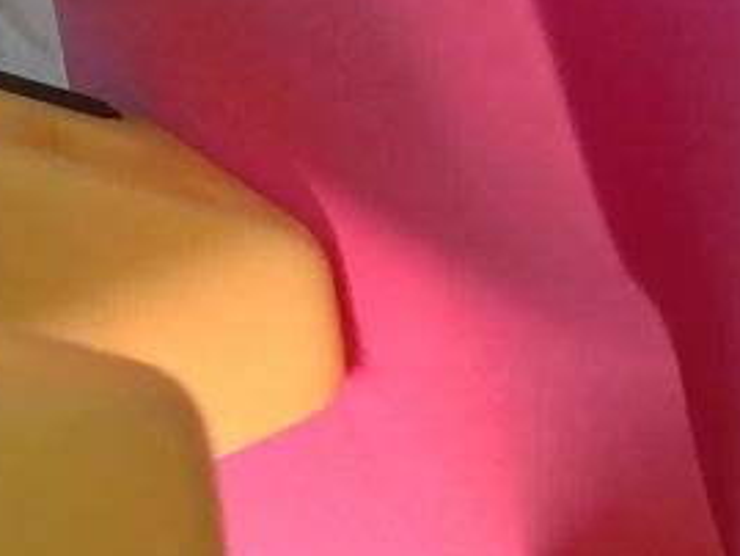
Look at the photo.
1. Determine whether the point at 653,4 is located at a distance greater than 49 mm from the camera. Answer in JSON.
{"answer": true}
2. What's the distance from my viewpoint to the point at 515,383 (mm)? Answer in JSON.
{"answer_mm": 85}
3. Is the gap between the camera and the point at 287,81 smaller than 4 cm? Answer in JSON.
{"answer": false}
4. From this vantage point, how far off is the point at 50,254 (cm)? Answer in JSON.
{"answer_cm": 8.5}
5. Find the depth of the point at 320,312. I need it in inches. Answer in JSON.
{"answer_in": 3.7}
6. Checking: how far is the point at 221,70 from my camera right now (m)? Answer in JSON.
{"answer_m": 0.103}
